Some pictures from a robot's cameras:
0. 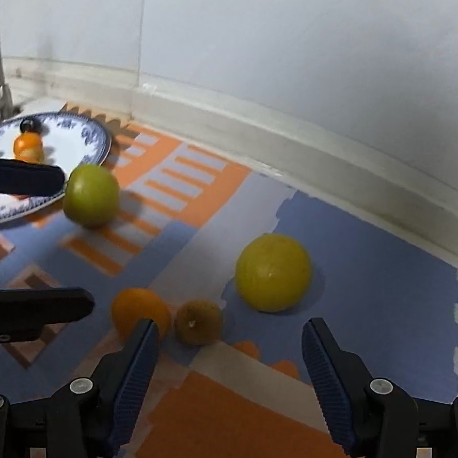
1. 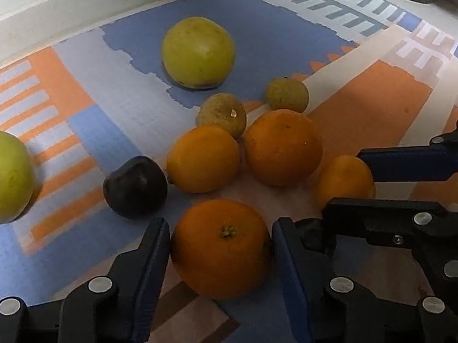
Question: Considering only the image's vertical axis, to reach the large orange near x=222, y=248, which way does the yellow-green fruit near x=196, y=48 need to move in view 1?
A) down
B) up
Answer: A

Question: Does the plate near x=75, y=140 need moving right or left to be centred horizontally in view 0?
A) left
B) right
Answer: B

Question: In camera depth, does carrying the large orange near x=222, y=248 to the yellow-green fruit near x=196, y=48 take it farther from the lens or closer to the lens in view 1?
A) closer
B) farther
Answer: B

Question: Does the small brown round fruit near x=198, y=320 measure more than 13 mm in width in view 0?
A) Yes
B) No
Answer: A

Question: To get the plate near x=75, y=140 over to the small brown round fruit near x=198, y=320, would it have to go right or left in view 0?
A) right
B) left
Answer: A

